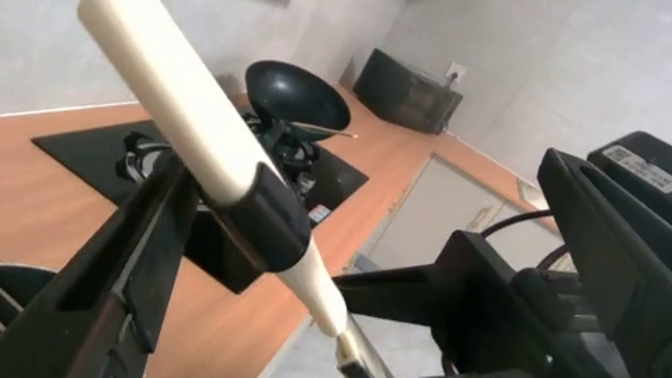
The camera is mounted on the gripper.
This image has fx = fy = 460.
Point to a stove, then give the depth in millimeters.
Answer:
(x=80, y=142), 794 millimeters
